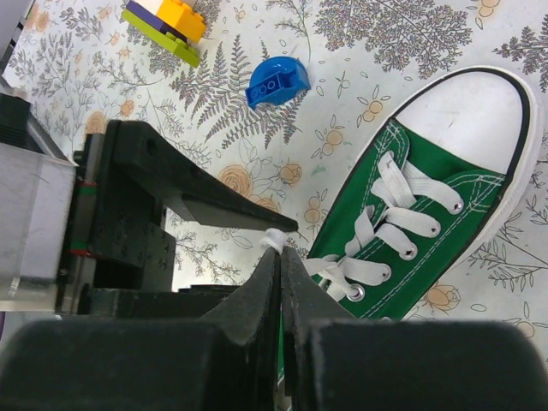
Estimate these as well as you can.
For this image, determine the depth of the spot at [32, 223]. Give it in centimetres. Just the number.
14
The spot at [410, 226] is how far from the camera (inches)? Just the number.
7
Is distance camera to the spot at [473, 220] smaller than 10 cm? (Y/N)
N
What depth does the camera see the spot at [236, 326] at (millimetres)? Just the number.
73
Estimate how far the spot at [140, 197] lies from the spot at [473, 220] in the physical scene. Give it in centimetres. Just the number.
17
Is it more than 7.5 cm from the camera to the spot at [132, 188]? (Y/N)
Y
